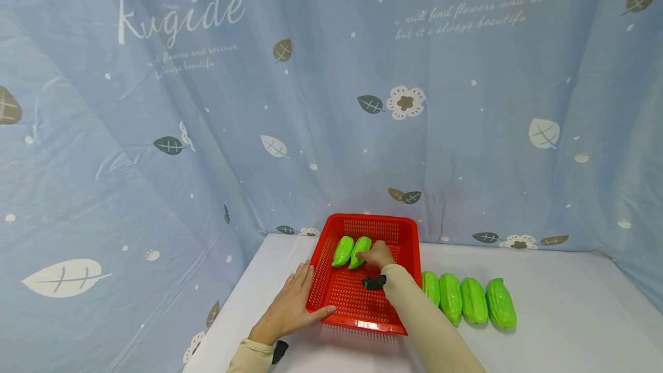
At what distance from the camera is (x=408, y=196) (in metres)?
0.664

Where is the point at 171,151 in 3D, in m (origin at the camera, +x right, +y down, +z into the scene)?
(-0.334, -0.080, 0.493)

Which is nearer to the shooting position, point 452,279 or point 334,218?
point 452,279

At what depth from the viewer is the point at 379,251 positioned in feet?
1.908

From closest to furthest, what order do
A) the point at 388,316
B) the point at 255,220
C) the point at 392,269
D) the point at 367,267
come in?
the point at 392,269 < the point at 388,316 < the point at 367,267 < the point at 255,220

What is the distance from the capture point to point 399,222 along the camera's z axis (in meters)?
0.713

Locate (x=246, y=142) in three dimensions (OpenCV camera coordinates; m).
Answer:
(-0.237, -0.130, 0.647)

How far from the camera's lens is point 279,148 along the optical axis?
63.7 cm

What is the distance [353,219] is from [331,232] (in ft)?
0.265

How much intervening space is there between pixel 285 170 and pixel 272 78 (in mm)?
264

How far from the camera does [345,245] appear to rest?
715 millimetres

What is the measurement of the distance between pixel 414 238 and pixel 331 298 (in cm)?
28.1

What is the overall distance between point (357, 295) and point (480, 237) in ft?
1.328

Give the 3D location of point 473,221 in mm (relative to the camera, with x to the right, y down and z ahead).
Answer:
(391, 110, 674)

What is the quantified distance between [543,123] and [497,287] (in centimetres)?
41.4

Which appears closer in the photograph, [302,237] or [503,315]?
[503,315]

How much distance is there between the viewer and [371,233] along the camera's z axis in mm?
745

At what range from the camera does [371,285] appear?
53.5cm

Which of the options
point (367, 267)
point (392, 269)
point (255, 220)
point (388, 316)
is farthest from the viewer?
point (255, 220)

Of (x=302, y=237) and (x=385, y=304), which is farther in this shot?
(x=302, y=237)

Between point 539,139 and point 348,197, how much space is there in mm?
467

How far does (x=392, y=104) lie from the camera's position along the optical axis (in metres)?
0.530

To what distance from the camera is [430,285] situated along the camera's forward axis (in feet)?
1.901
